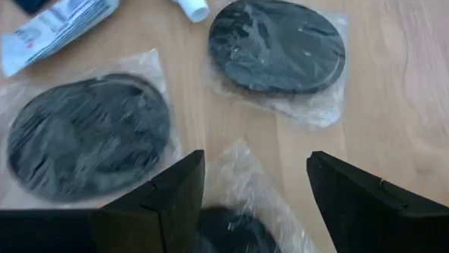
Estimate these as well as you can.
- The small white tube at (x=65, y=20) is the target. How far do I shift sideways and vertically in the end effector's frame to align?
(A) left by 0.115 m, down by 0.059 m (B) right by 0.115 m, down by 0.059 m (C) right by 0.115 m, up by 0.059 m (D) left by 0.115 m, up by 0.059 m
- (D) left by 0.115 m, up by 0.059 m
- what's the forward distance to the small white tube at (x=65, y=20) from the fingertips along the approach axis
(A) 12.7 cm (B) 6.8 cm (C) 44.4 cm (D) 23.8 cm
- (B) 6.8 cm
